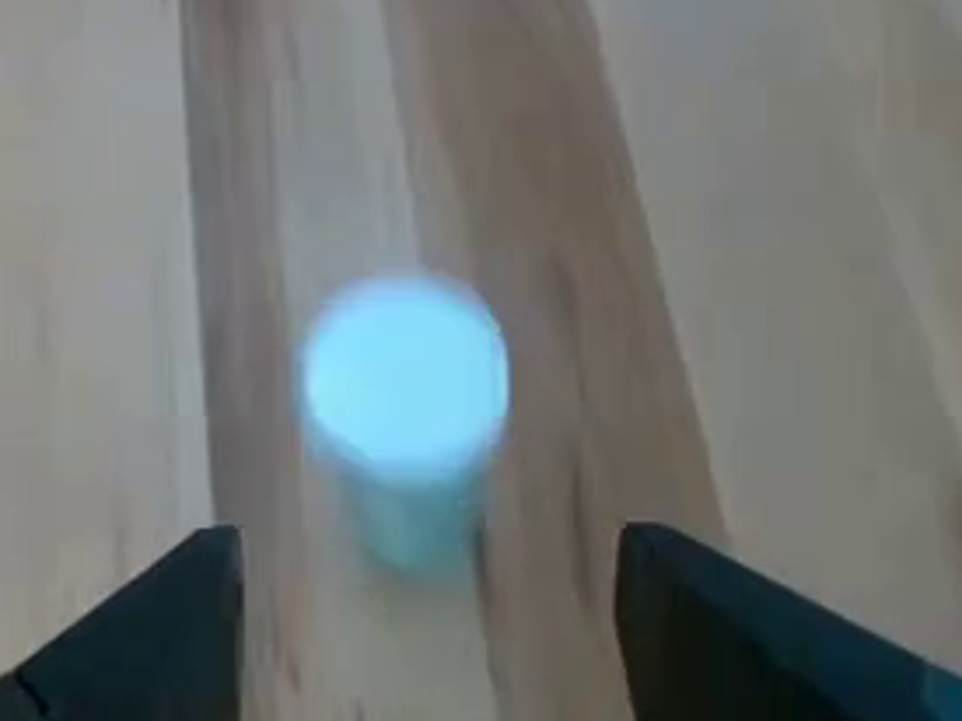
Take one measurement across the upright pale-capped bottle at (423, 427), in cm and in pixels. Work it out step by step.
True size ≈ 2.4 cm
Edge pixels: (309, 427), (505, 427)
Size in pixels = 505 - 309 = 196 px
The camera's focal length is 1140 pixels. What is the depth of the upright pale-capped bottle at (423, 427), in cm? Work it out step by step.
Depth = focal length × true size / size in pixels = 1140 × 2.4 / 196 = 14.0 cm
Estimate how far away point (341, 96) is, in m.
0.24
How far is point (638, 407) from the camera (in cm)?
20.4
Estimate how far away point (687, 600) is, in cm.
8.8
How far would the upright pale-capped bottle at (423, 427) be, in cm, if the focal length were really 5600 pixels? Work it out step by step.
Depth = focal length × true size / size in pixels = 5600 × 2.4 / 196 = 68.6 cm
